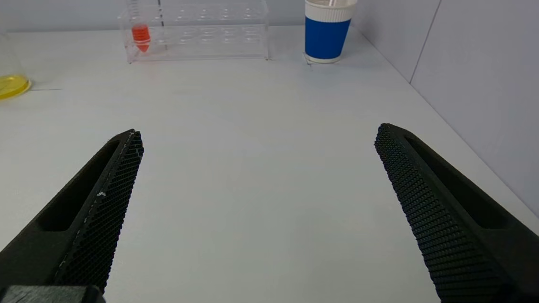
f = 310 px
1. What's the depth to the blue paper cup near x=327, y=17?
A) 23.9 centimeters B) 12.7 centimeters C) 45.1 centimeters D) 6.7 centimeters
C
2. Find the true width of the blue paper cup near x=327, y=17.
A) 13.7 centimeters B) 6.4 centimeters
B
